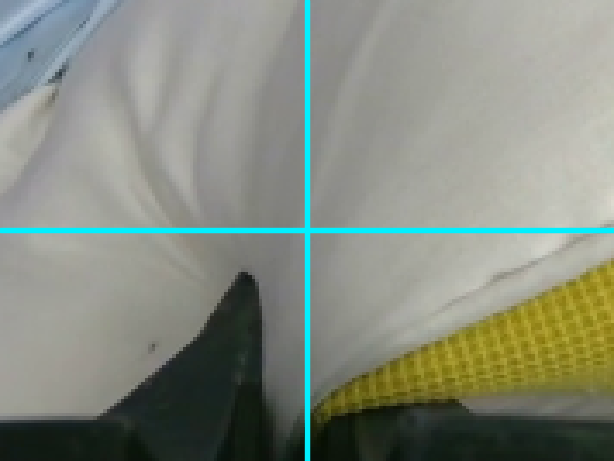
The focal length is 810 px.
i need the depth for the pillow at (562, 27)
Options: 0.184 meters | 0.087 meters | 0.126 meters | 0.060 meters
0.087 meters
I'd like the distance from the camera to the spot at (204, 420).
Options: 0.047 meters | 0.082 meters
0.082 meters
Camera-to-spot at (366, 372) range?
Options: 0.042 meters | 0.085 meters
0.085 meters
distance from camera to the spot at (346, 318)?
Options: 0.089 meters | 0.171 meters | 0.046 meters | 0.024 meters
0.089 meters
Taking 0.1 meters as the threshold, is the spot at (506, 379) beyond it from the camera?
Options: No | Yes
No
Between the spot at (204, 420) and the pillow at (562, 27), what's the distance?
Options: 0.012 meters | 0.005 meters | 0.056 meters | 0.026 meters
0.056 meters
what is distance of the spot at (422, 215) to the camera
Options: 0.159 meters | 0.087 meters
0.087 meters
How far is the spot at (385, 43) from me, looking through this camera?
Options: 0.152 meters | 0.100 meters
0.100 meters
